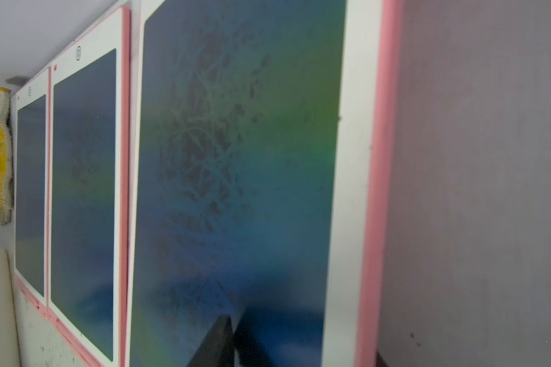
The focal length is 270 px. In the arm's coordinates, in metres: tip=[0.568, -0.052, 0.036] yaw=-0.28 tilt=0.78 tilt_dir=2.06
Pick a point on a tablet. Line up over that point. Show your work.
Tablet: pixel (91, 69)
Spot straight below the gripper: (284, 329)
Error right in the image ≈ -0.206 m
Error up in the image ≈ 0.143 m
Image right, in the arm's axes = (cos(yaw), sin(yaw)) = (cos(-0.28), sin(-0.28)) = (0.961, -0.276)
Image up, in the arm's axes = (-sin(yaw), cos(yaw)) = (0.276, 0.961)
Move = error right × image right + error up × image up = -0.206 × (0.961, -0.276) + 0.143 × (0.276, 0.961) = (-0.158, 0.194) m
Goal = tip + move = (0.568, -0.052) + (-0.158, 0.194) = (0.410, 0.142) m
Distance to move = √((-0.158)² + 0.194²) = 0.250 m
Lined up to begin with (within 0.02 m)? 0.250 ≥ 0.02, so no
